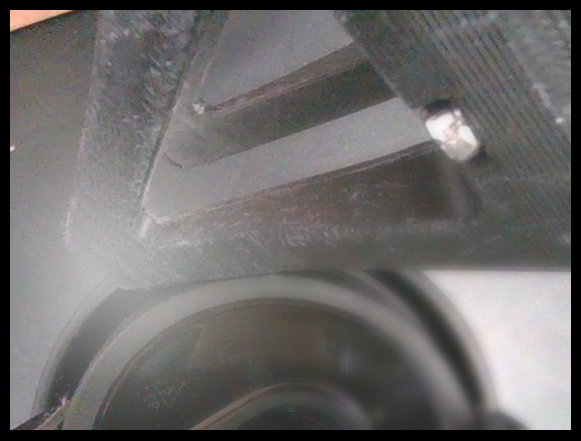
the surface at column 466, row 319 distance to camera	21 cm
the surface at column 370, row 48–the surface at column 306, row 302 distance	5 cm
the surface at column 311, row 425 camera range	9 cm
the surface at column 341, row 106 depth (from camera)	11 cm
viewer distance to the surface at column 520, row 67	4 cm
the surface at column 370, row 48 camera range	5 cm
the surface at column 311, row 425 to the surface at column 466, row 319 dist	14 cm
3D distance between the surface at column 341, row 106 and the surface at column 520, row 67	7 cm
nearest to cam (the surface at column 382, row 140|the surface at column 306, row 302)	the surface at column 306, row 302
